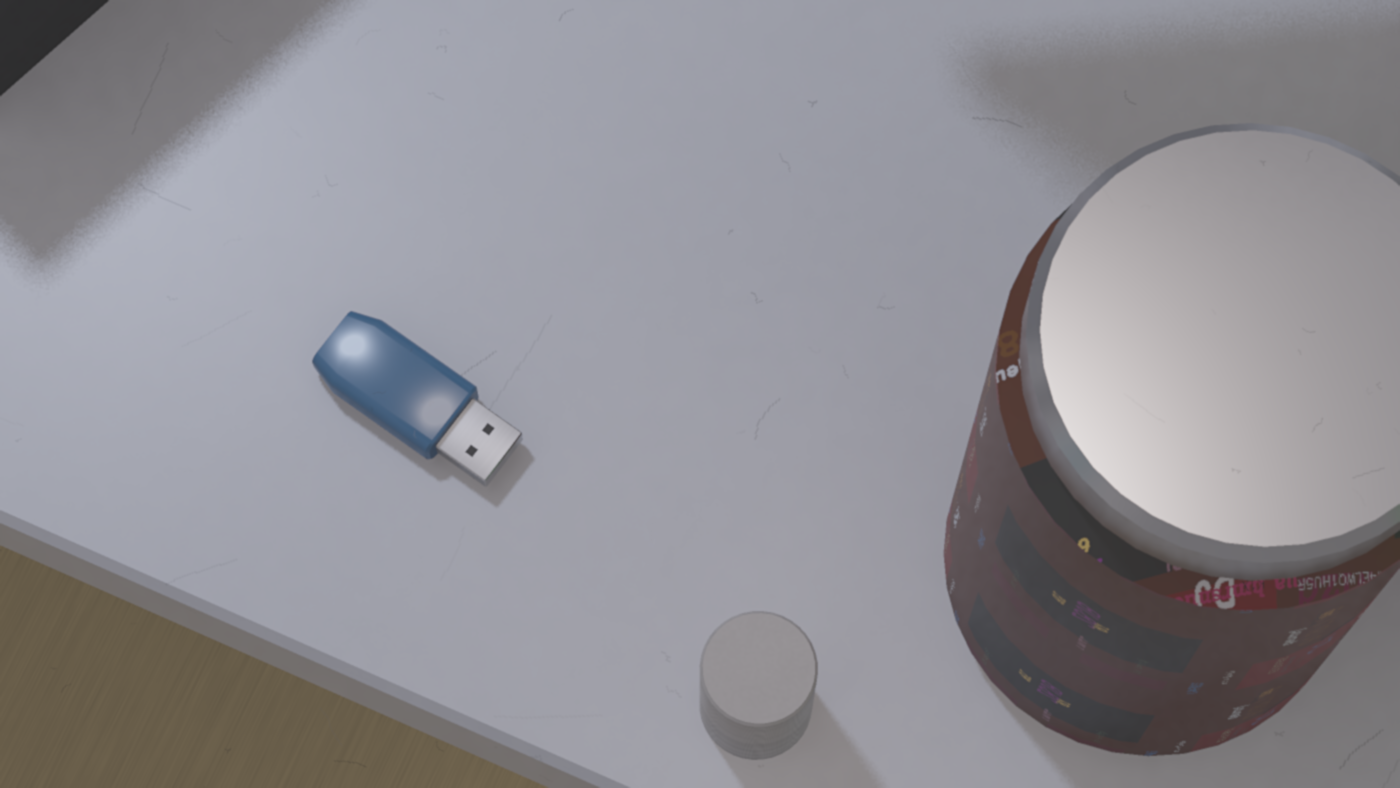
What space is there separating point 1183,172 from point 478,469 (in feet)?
0.588

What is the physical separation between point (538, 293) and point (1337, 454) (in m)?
0.205

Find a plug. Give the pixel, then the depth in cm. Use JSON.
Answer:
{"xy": [414, 396], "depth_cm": 66.0}

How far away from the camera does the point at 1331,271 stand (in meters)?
0.526

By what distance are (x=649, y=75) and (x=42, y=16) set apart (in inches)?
4.69

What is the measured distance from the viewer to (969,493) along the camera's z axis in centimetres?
59.7

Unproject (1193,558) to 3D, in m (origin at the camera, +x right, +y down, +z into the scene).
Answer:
(0.074, 0.025, 0.519)

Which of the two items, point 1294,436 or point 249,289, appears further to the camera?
point 249,289

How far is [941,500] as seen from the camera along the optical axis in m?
0.664

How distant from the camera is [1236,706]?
60.7cm

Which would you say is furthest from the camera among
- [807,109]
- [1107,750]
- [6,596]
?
[6,596]

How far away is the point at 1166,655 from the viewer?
22.26 inches

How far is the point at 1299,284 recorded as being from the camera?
0.525 meters

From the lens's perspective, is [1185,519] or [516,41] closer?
[1185,519]

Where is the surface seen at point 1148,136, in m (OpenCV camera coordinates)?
(0.089, -0.051, 0.685)

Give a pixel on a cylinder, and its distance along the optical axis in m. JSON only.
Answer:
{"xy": [757, 684], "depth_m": 0.620}

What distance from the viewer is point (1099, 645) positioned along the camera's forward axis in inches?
22.64

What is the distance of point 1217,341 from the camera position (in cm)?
52.3
